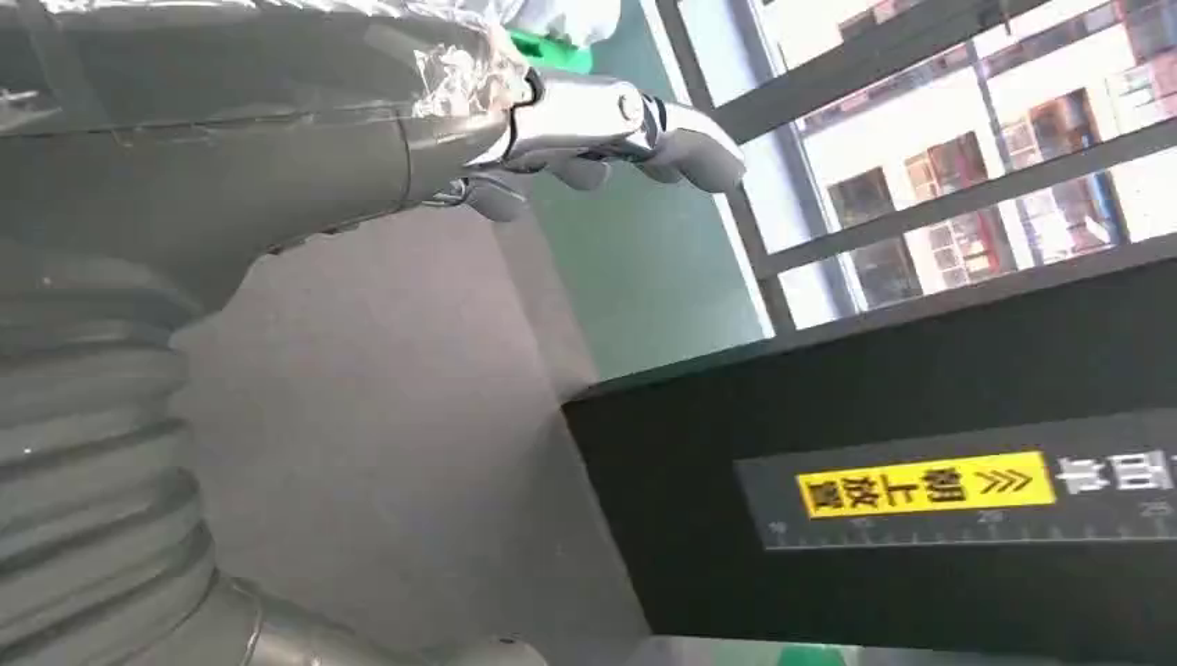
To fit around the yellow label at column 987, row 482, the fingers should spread 2cm.
